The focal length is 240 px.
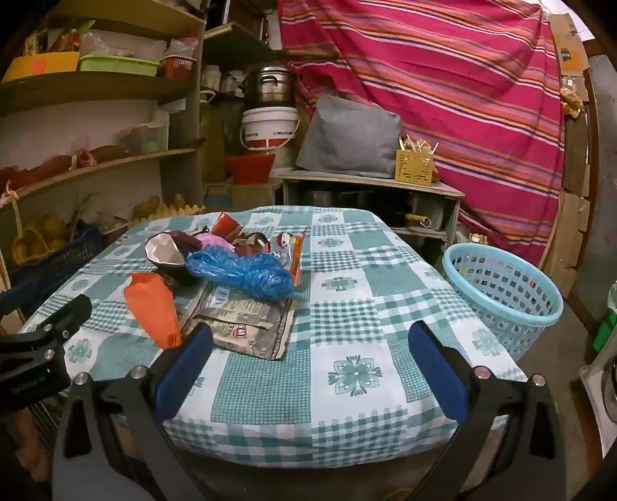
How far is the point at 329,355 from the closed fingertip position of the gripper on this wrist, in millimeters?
99

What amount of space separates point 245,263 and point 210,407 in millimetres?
162

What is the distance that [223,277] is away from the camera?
10.18 inches

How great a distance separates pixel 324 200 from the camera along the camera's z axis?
41.88 inches

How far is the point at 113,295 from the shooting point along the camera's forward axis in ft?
0.911

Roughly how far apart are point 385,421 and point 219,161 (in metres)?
1.222

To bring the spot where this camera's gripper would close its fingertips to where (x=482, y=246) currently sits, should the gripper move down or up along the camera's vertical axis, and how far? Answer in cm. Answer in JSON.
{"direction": "up", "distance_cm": 5.0}

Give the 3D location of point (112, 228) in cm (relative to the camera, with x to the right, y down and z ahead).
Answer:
(-63.6, -7.9, 56.8)

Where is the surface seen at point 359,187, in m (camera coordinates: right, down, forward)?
(0.236, -0.308, 1.066)

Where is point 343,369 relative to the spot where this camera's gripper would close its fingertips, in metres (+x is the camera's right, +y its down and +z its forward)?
(0.029, 0.067, 0.063)

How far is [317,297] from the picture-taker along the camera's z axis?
0.966 ft

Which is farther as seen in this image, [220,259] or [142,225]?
[142,225]

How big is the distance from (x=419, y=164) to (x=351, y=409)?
0.911 metres

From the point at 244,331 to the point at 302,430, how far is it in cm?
11.8

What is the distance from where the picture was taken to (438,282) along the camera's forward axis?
0.308 metres

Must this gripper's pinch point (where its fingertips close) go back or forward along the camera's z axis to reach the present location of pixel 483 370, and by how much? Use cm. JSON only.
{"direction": "back", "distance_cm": 6.9}

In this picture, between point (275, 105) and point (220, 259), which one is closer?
point (220, 259)

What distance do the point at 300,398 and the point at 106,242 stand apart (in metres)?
0.759

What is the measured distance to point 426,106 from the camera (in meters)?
0.952

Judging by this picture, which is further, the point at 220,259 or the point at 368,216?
the point at 368,216

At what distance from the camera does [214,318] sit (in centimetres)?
23.9

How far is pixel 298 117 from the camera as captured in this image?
111.1 cm

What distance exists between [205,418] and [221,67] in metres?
1.616

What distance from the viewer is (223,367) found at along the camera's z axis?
19.3cm

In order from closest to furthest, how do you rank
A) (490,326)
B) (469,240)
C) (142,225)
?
(490,326) → (142,225) → (469,240)

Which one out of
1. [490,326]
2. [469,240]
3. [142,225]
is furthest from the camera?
[469,240]

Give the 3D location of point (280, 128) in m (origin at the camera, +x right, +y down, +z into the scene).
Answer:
(-0.143, -0.618, 1.057)
